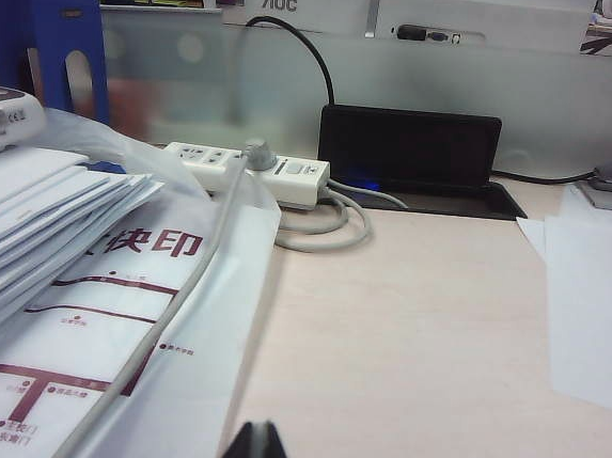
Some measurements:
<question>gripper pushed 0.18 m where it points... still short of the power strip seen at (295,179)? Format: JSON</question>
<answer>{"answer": true}</answer>
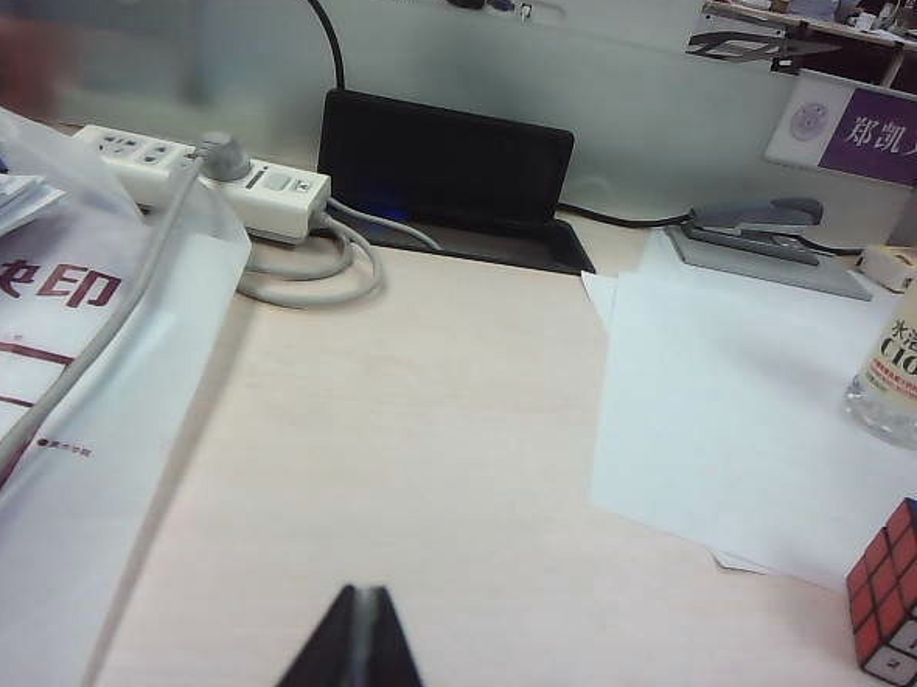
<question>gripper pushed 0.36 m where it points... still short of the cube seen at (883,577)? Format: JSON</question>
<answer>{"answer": false}</answer>
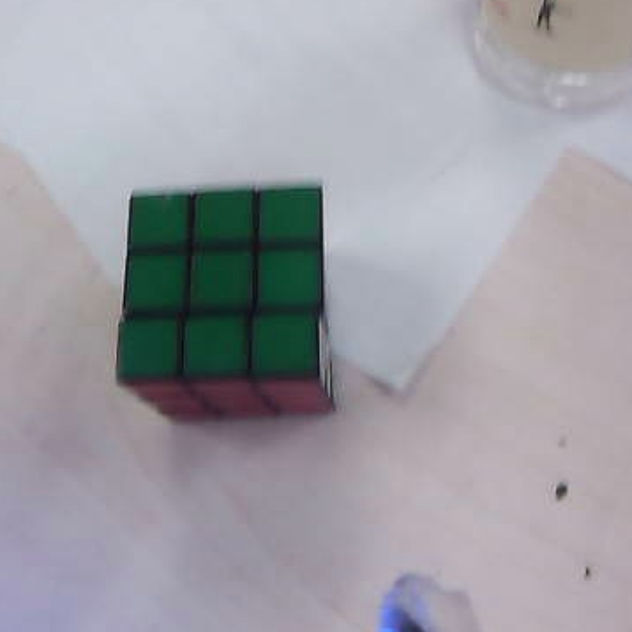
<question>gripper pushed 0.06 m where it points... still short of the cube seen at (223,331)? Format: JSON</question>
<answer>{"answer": true}</answer>
